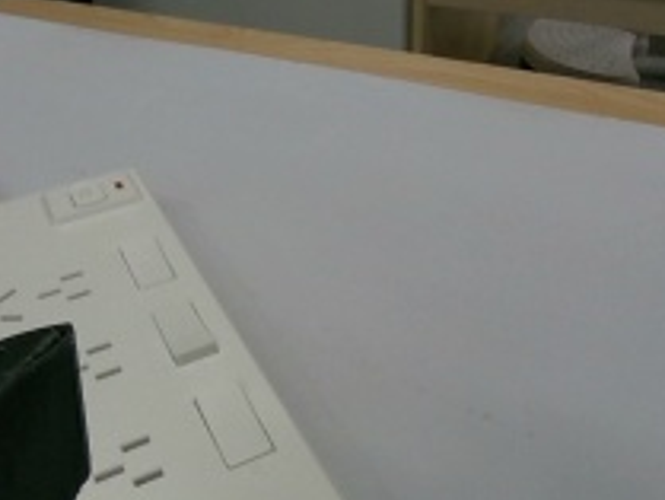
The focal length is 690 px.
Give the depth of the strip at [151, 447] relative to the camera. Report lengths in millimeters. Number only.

186

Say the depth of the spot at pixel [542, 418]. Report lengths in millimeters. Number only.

217

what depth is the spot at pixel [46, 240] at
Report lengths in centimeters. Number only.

27.2

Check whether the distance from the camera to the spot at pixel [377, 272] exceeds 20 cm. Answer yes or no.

Yes.

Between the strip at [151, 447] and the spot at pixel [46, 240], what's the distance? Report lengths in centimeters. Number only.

12.1

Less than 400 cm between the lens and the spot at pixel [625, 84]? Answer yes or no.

Yes.

